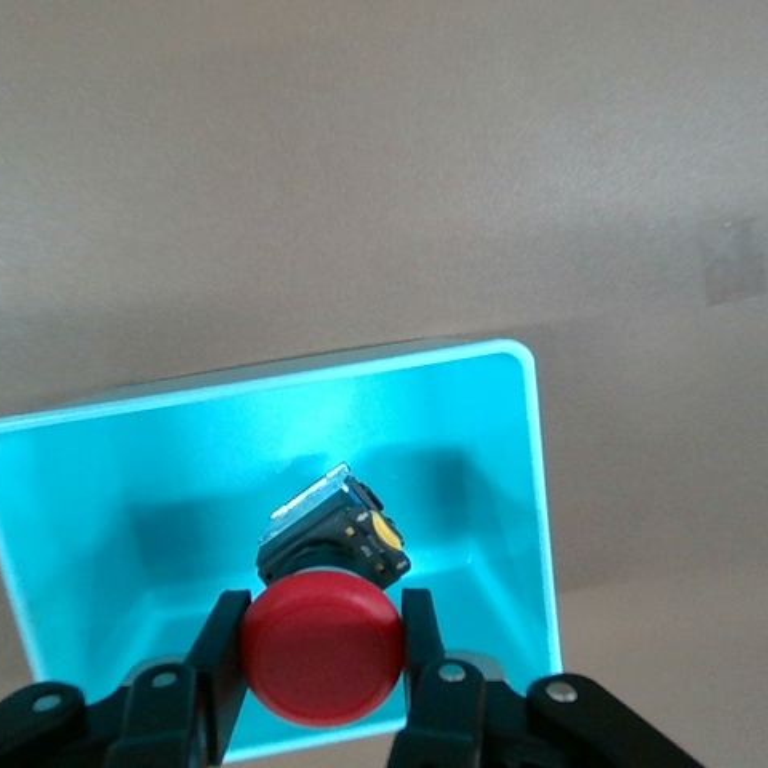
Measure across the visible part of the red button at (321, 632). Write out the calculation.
Actual span: about 3.6 cm
Opposite edges: (321, 572), (321, 725)
Span in pixels = 725 - 572 = 153 px
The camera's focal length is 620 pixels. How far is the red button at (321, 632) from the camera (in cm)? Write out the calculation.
Distance = focal length * actual span / span in pixels = 620 * 3.6 / 153 = 14.6 cm
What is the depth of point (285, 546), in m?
0.184
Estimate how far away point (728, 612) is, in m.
0.272
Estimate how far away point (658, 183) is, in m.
0.229
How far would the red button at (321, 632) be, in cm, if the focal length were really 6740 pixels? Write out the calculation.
Distance = focal length * actual span / span in pixels = 6740 * 3.6 / 153 = 158.6 cm
